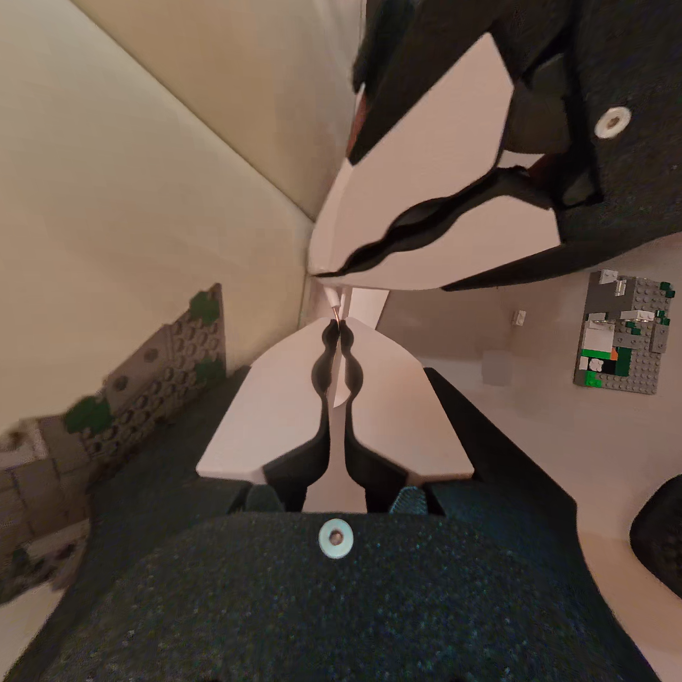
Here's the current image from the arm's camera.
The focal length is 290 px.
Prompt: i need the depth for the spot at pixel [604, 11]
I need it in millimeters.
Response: Maybe 52 millimeters.

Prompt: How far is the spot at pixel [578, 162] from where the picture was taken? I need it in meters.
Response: It's roughly 0.079 meters from the lens.

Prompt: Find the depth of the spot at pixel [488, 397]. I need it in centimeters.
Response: It's roughly 33.0 centimeters from the lens.

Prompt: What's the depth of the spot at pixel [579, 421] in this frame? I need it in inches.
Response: The depth is 13.2 inches.

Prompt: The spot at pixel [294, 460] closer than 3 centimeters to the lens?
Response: nope

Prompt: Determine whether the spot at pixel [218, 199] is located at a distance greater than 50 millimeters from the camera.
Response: yep

